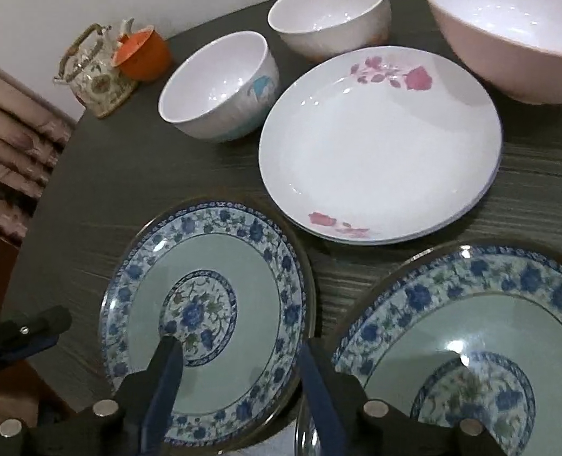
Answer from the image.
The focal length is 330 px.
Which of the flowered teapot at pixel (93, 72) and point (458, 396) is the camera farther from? flowered teapot at pixel (93, 72)
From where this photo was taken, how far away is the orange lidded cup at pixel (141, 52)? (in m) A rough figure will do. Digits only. 0.39
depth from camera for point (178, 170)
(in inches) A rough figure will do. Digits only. 13
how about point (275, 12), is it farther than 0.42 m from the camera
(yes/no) no
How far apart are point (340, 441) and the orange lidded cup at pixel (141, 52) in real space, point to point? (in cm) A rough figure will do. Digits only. 48
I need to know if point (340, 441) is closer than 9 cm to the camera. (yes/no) yes
